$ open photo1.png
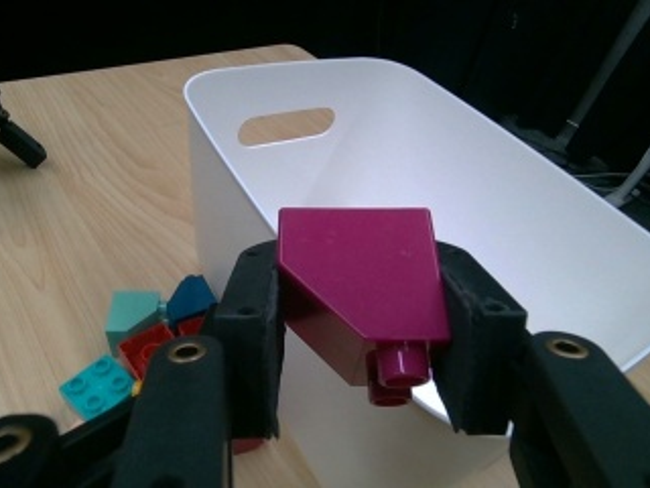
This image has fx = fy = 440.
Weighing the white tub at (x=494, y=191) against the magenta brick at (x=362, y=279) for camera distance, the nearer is the magenta brick.
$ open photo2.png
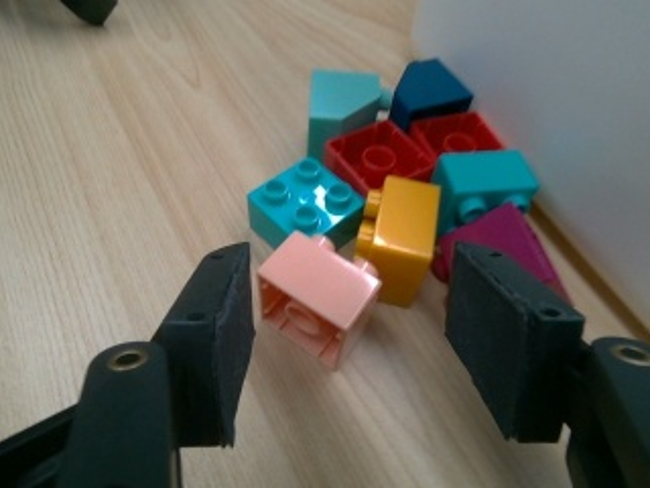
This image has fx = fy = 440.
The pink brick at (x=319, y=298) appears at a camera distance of 5 inches.
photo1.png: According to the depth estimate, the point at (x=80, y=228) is 14 inches from the camera.
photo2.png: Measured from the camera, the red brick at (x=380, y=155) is 7 inches away.
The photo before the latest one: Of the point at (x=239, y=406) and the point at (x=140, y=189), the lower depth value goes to the point at (x=239, y=406).
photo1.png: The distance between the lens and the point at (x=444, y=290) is 3 inches.
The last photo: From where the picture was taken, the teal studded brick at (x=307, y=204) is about 6 inches away.
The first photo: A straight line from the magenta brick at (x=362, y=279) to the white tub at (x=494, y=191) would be 10 inches long.
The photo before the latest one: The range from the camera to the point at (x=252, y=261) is 4 inches.
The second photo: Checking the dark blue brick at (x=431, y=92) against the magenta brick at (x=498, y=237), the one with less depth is the magenta brick.
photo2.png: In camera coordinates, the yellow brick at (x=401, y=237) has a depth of 5 inches.
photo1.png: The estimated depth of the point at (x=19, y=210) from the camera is 14 inches.
